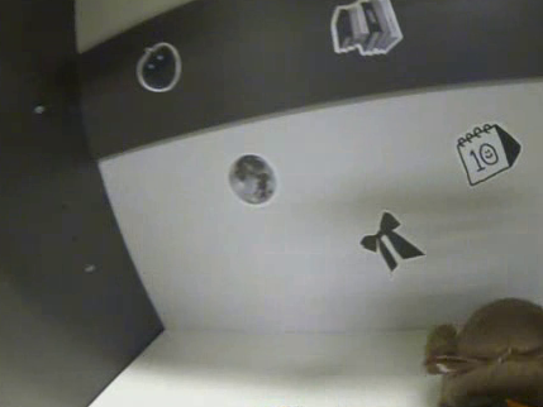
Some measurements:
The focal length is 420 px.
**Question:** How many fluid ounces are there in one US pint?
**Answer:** 16 fluid ounces

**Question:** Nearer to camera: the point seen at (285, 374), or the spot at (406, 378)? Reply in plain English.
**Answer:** That's the spot at (406, 378).

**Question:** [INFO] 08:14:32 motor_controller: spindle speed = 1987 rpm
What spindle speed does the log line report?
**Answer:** 1987 rpm

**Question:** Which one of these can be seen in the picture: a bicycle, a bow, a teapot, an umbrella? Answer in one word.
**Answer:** Bow

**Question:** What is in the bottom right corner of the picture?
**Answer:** It is a fuzzy brown object that looks like part of a plush toy.

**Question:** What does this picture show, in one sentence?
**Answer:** It shows a pale surface with dark bands or panels, decorated with small black, white and grey stickers, with a fuzzy brown object in one corner.

